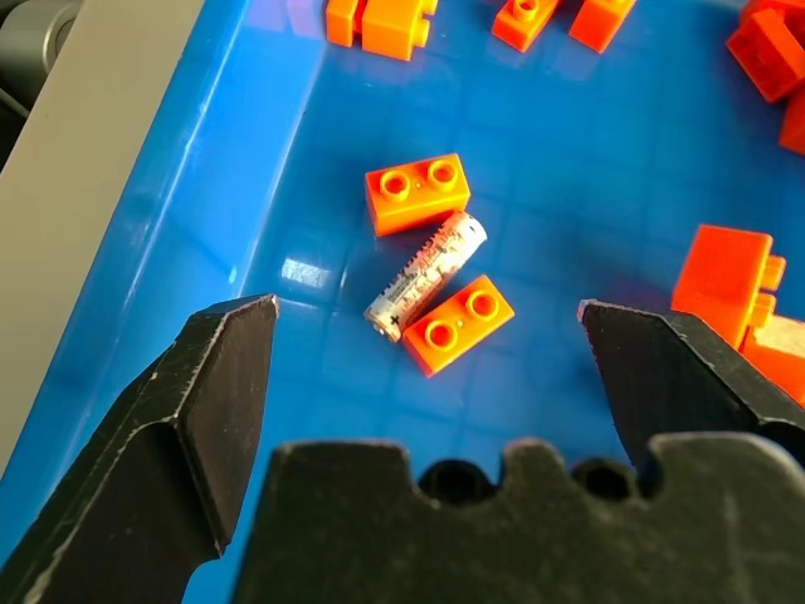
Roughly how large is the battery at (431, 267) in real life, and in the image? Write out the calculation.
Real span ~ 4.5 cm
Endpoints: (377, 330), (474, 219)
Span in pixels = sqrt((474 - 377)**2 + (330 - 219)**2) = 147 px
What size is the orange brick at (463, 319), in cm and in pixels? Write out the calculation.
Real span ~ 3.0 cm
Endpoints: (413, 356), (500, 294)
Span in pixels = sqrt((500 - 413)**2 + (356 - 294)**2) = 107 px
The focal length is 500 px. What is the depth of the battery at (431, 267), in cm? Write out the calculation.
Depth = focal length * real span / span in pixels = 500 * 4.5 / 147 = 15.3 cm
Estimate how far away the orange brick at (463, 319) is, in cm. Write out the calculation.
Depth = focal length * real span / span in pixels = 500 * 3.0 / 107 = 14.0 cm
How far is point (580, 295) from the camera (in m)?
0.162
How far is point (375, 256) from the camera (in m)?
0.162
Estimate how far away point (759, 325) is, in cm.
12.8
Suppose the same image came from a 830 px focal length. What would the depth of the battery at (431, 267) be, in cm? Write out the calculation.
Depth = focal length * real span / span in pixels = 830 * 4.5 / 147 = 25.4 cm
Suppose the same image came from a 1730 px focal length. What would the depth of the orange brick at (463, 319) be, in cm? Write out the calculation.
Depth = focal length * real span / span in pixels = 1730 * 3.0 / 107 = 48.5 cm
